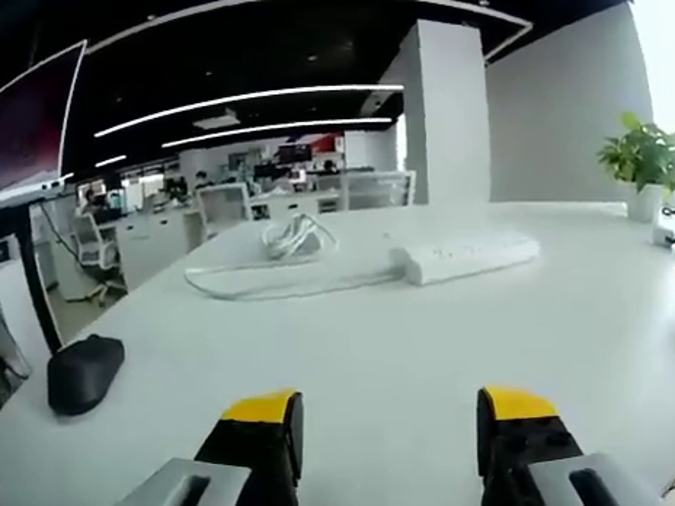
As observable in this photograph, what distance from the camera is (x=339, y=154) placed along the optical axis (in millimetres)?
5055

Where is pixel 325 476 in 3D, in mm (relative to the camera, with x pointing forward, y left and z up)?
(114, 9, -102)

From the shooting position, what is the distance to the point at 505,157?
322.2 centimetres

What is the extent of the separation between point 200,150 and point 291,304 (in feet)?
17.781

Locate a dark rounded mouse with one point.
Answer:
(86, 372)

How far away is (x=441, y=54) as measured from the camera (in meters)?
2.650

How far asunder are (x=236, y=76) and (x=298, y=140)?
1.560 meters

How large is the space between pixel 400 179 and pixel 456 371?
5.433 ft

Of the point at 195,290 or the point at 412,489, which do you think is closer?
the point at 412,489

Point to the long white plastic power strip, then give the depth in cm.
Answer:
(470, 253), 34.1 cm

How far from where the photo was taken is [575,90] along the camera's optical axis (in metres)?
1.912

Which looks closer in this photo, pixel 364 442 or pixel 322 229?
pixel 364 442

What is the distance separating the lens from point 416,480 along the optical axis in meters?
0.106

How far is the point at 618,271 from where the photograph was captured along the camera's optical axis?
0.287 m

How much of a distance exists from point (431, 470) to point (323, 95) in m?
5.440

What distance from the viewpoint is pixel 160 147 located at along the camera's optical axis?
15.816 ft

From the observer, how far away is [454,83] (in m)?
2.758

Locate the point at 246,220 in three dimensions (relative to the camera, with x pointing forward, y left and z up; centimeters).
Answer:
(228.1, 69.9, 24.5)

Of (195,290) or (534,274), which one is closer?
(534,274)

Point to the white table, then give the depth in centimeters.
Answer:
[384,351], 21.7 centimeters
